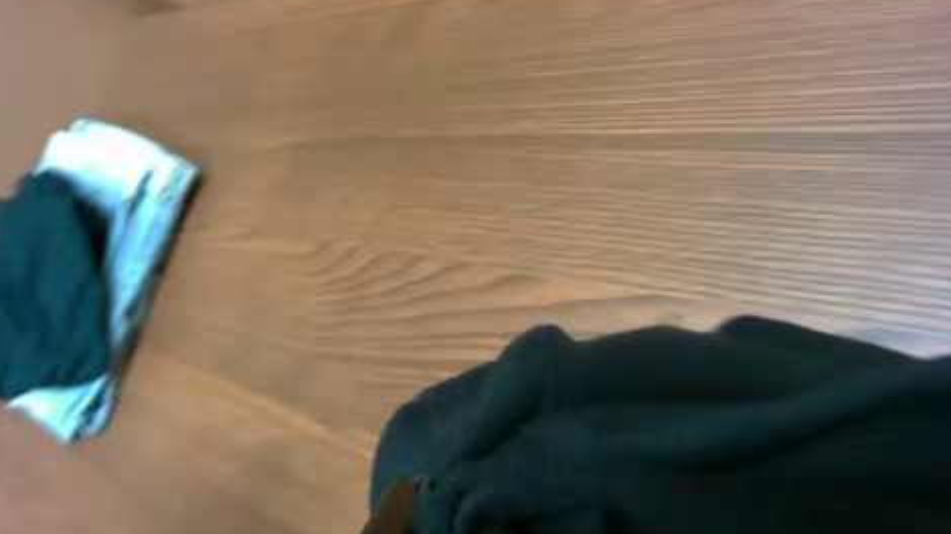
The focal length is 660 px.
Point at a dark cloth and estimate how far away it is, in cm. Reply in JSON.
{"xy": [29, 338], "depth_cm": 58.3}
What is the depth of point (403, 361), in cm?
42.1
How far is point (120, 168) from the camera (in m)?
0.620
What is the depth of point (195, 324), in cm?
55.5
